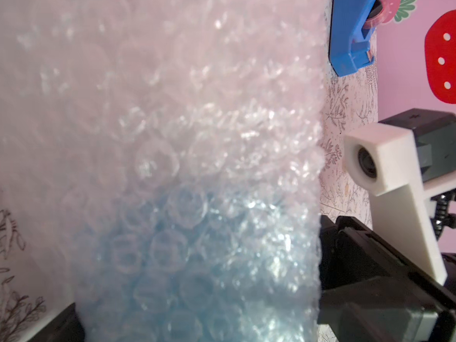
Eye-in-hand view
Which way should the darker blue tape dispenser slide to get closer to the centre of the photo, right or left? Left
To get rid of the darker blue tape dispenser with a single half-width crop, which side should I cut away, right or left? Right
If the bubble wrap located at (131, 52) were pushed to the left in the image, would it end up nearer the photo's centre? No
